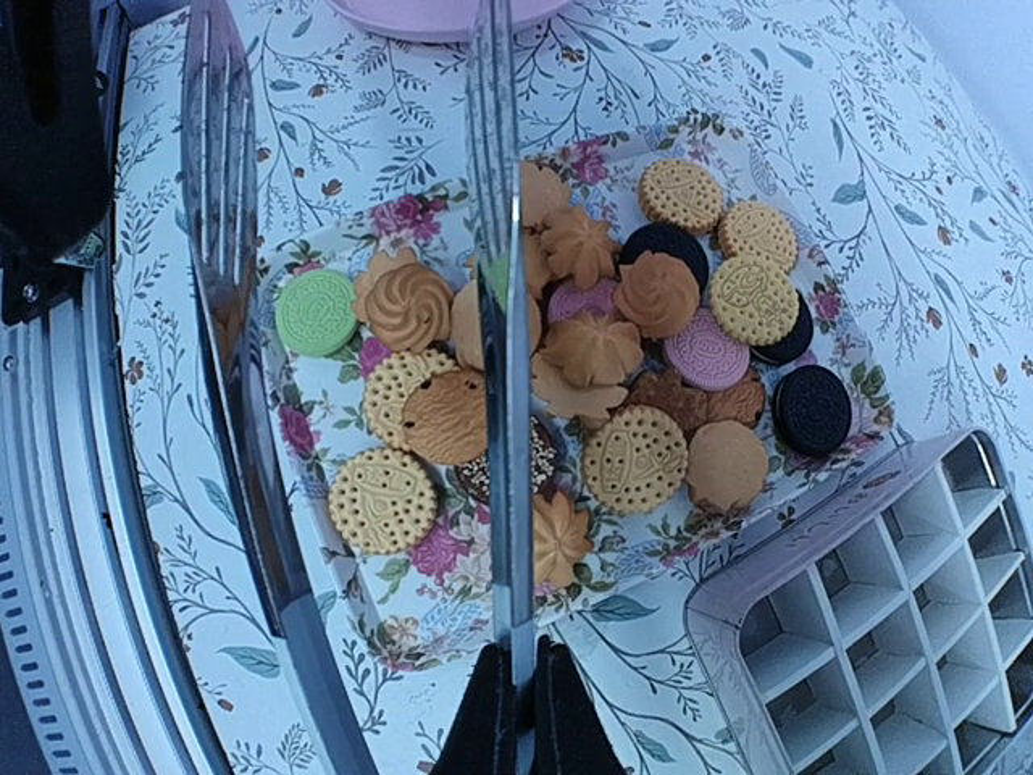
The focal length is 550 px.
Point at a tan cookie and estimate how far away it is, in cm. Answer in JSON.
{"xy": [381, 496], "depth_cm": 23.0}
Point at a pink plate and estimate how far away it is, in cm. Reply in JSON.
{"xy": [436, 23], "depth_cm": 31.0}
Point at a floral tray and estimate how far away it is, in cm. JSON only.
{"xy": [422, 601], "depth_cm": 23.1}
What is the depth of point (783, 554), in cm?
21.3
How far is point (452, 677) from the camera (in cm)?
22.6
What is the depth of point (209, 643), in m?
0.22
